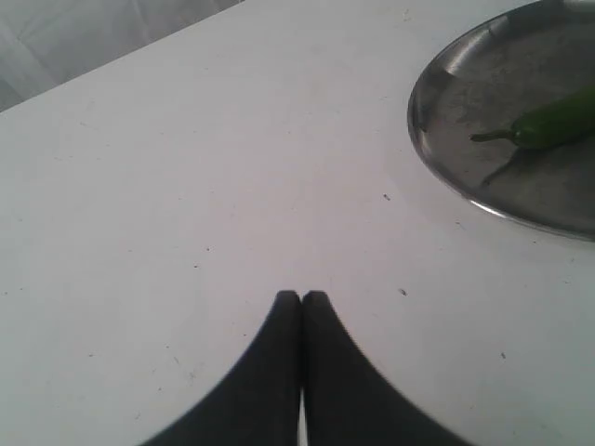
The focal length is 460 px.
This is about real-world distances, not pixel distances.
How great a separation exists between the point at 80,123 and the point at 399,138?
1.431 ft

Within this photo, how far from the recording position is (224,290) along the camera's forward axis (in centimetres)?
30.5

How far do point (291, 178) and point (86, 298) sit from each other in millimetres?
179

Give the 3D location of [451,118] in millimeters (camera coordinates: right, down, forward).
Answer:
(117, -63, 348)

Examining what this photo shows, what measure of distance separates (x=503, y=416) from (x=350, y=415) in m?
0.169

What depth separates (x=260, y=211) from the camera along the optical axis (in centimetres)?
35.1

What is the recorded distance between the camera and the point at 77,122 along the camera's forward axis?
0.603 metres

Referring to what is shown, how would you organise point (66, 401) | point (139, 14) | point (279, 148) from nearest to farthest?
point (66, 401)
point (279, 148)
point (139, 14)

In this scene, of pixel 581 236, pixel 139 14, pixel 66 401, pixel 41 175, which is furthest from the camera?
pixel 139 14

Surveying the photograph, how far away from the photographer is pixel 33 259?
0.404m

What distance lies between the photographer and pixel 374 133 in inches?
14.73

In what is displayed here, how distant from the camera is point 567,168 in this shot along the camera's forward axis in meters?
0.280

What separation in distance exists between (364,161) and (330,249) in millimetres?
87

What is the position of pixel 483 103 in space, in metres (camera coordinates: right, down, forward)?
(0.141, -0.074, 0.347)

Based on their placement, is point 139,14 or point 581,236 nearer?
point 581,236

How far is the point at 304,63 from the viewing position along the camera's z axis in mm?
504

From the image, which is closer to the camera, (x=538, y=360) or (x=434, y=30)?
(x=538, y=360)

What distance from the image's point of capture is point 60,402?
0.284m

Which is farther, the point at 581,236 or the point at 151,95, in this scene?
the point at 151,95

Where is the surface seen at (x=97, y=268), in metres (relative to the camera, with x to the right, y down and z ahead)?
(-0.159, 0.053, 0.367)

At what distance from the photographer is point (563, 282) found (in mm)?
234

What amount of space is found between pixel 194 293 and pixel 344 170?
0.143m

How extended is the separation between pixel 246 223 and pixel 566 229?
207 mm
